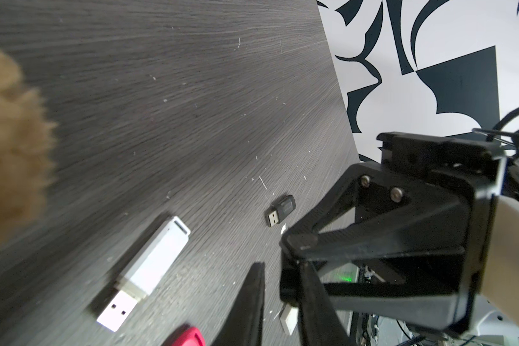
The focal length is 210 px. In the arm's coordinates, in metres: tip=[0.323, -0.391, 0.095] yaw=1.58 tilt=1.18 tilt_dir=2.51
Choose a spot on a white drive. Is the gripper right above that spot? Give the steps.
White drive: at (151, 268)
Going straight down, the gripper lands at: (277, 275)
Offset right in the image: about -0.021 m
Offset up in the image: about 0.000 m
Image right, in the arm's axes = (cos(yaw), sin(yaw)) = (cos(1.58), sin(1.58)) = (-0.009, 1.000)
Image up, in the arm's axes = (-sin(yaw), cos(yaw)) = (-1.000, -0.009)
Move = offset right * image right + offset up * image up = -0.021 * (-0.009, 1.000) + 0.000 * (-1.000, -0.009) = (0.000, -0.021) m
Target = tip + move = (0.323, -0.391) + (0.000, -0.021) = (0.323, -0.412) m
Distance to move = sqrt(0.000^2 + (-0.021)^2) = 0.021 m
Lined up (within 0.02 m)? 0.021 >= 0.02, so no
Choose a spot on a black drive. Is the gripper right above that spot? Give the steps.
Black drive: at (280, 210)
Going straight down, the gripper lands at: (277, 275)
Offset right in the image: about 0.107 m
Offset up in the image: about 0.042 m
Image right, in the arm's axes = (cos(yaw), sin(yaw)) = (cos(1.58), sin(1.58)) = (-0.009, 1.000)
Image up, in the arm's axes = (-sin(yaw), cos(yaw)) = (-1.000, -0.009)
Move = offset right * image right + offset up * image up = 0.107 * (-0.009, 1.000) + 0.042 * (-1.000, -0.009) = (-0.043, 0.107) m
Target = tip + move = (0.323, -0.391) + (-0.043, 0.107) = (0.280, -0.284) m
Distance to move = sqrt((-0.043)^2 + 0.107^2) = 0.115 m
Lined up (within 0.02 m)? 0.115 >= 0.02, so no
